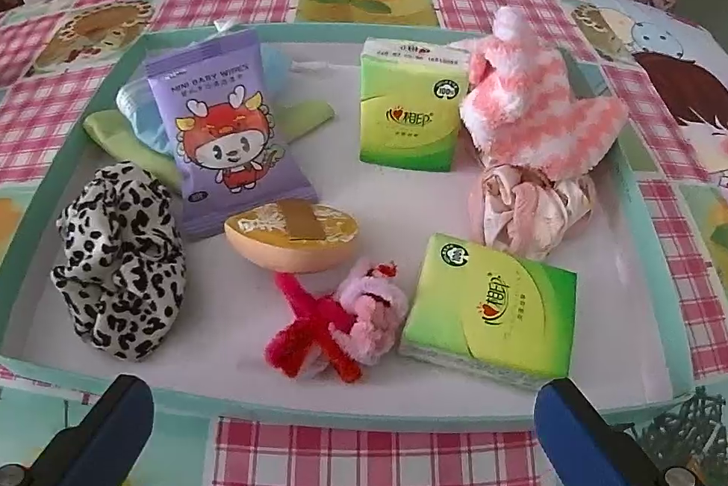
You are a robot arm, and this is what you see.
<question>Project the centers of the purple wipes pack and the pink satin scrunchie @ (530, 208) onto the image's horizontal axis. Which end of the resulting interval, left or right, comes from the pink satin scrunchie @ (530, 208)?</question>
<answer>Right.</answer>
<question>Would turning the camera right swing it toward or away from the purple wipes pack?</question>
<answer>Away from.</answer>
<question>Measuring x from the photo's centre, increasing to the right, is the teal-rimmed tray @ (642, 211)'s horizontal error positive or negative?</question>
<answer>Positive.</answer>
